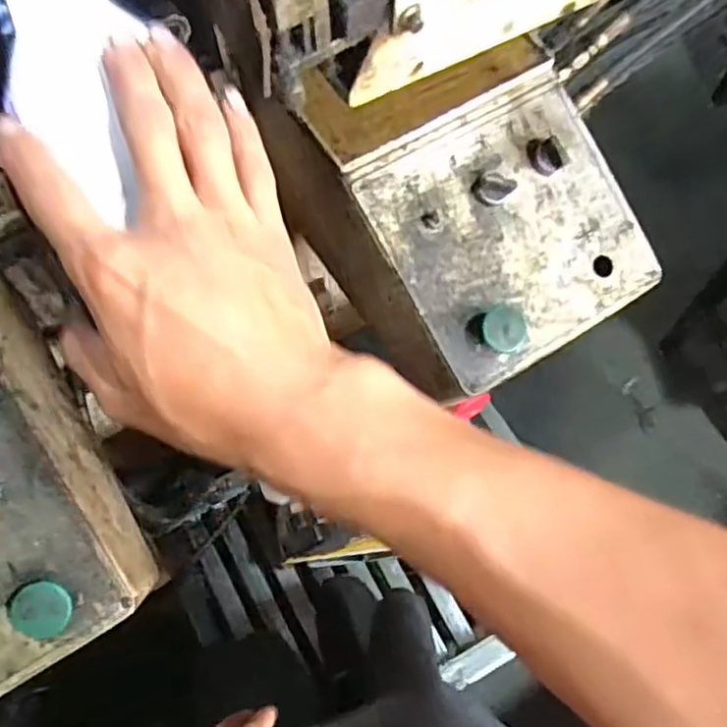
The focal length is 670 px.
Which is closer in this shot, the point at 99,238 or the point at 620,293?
the point at 99,238

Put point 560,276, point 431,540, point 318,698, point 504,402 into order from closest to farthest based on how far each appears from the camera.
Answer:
point 431,540
point 560,276
point 318,698
point 504,402

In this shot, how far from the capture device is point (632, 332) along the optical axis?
140.1cm

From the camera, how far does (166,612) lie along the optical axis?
100.1cm

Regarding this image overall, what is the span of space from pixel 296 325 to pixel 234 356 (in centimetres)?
3.2

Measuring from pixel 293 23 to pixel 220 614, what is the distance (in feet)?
2.842

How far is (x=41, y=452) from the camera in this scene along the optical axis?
514 millimetres

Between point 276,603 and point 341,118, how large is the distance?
70.7 centimetres

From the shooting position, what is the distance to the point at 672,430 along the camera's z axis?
4.376ft

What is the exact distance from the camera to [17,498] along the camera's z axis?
1.637ft

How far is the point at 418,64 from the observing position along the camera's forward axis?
0.414 m

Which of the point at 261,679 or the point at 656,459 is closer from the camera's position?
the point at 261,679

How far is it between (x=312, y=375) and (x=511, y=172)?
430 mm

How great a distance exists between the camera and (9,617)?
486 mm

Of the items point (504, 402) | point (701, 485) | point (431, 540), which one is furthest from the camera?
point (504, 402)

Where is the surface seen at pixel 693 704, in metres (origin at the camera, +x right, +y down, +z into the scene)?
(0.091, 0.094, 0.185)

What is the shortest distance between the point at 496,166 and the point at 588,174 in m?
0.089

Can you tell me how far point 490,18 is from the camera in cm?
41.6

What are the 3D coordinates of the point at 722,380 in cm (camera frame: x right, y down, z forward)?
(71.7, 3.4, 134.3)

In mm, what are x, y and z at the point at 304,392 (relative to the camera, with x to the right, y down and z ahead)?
(-21, 10, 239)

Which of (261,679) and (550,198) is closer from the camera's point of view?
(550,198)

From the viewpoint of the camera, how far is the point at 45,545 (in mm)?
505

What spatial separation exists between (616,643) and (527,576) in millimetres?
30
